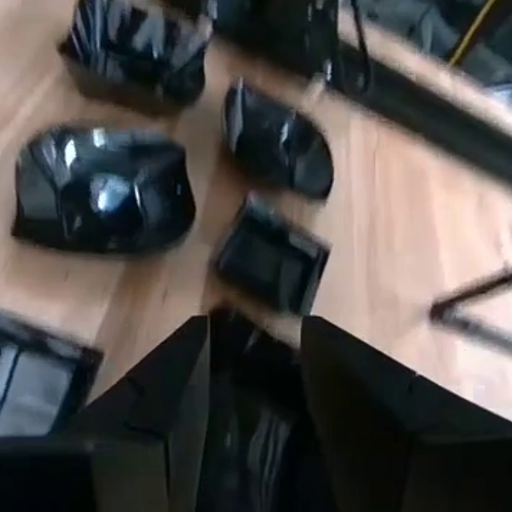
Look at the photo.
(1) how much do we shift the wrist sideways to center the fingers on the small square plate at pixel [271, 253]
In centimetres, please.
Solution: 2.1 cm right
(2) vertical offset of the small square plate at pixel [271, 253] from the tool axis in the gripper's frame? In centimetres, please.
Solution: 3.9 cm down
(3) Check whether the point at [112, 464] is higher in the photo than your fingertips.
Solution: No
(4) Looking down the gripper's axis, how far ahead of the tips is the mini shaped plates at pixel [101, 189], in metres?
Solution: 0.128 m
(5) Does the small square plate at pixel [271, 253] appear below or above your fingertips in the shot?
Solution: Above
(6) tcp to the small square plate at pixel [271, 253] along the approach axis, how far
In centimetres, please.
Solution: 15.5 cm
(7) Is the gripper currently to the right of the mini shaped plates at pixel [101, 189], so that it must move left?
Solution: Yes
